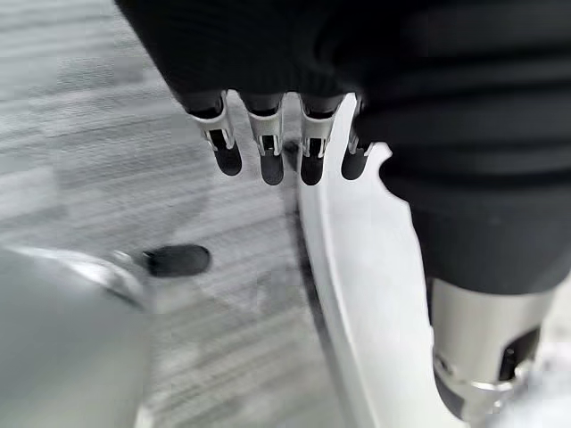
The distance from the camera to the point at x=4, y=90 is 45.4 cm.
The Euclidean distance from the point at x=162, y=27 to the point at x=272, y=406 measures 67.2 cm.
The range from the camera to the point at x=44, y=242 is 47.7 cm.
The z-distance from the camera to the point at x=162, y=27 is 6.2 cm.
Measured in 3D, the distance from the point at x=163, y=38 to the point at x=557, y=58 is 7.6 cm.
